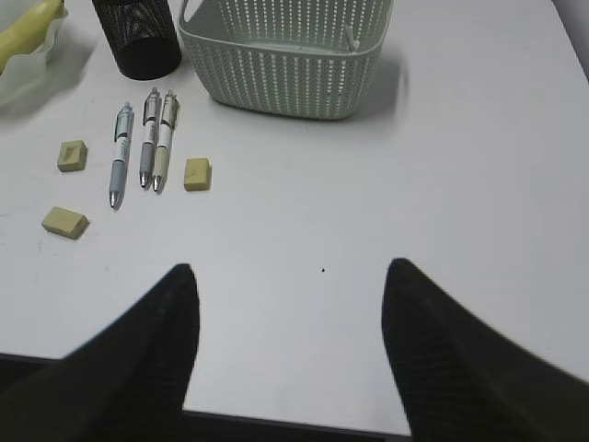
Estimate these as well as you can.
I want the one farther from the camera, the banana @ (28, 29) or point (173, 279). banana @ (28, 29)
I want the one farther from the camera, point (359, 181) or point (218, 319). point (359, 181)
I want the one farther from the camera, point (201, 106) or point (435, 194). point (201, 106)
